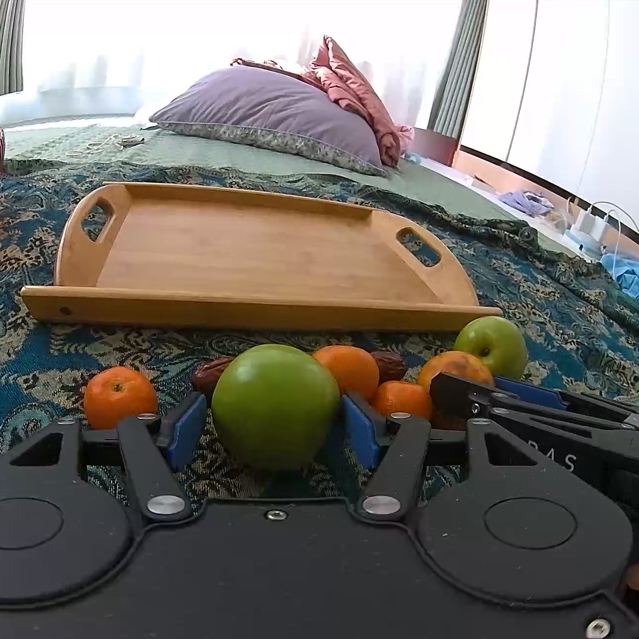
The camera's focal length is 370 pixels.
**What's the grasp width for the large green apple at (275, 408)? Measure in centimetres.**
5.1 centimetres.

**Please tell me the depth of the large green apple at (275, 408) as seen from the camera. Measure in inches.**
5.4 inches.

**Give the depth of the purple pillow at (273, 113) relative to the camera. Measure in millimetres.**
893 millimetres.

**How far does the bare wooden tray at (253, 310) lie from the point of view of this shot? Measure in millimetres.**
230 millimetres.

